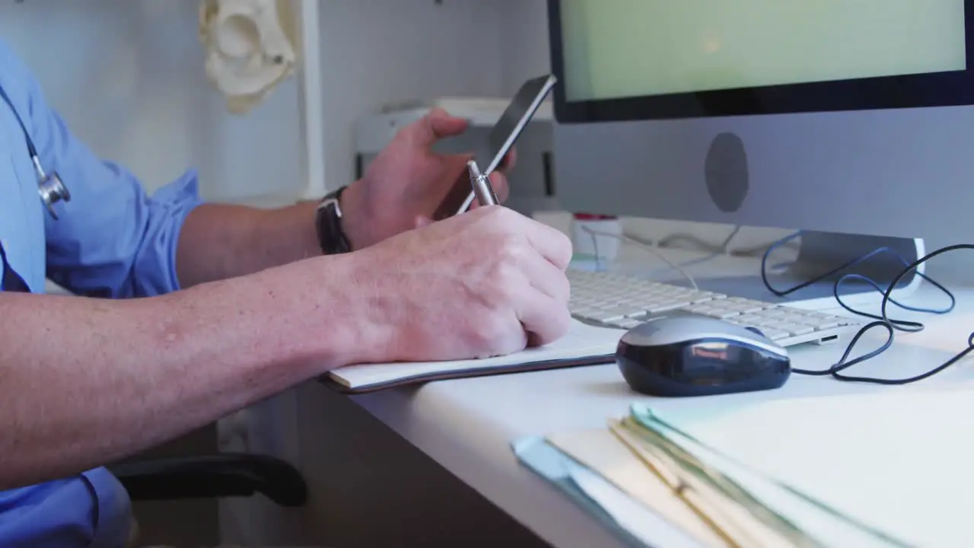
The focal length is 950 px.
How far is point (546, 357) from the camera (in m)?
0.509
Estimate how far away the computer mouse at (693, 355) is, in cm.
44.0
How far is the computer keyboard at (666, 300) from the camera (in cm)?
63.8
